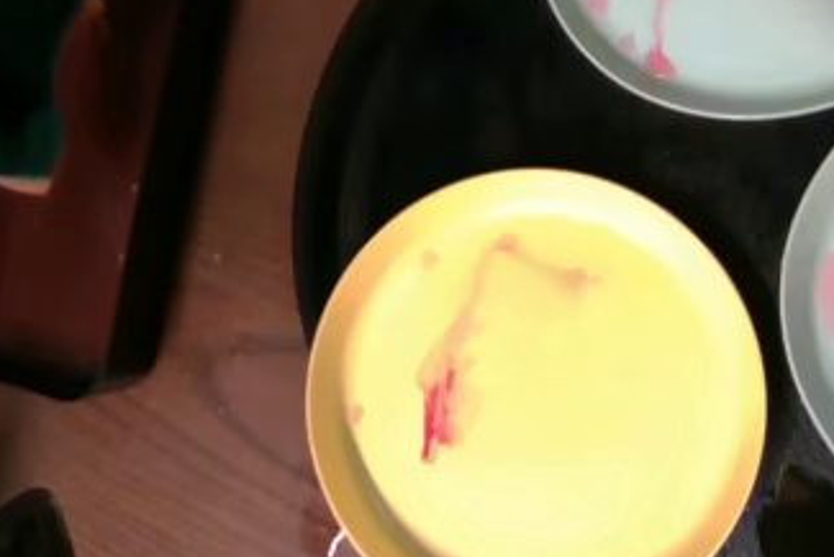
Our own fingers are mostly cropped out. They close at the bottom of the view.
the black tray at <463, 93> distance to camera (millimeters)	398
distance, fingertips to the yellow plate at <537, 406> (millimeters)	268
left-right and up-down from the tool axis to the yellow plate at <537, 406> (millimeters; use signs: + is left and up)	-59, -140
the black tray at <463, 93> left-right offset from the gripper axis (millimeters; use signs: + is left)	-30
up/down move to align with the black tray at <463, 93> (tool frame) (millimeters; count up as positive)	-30
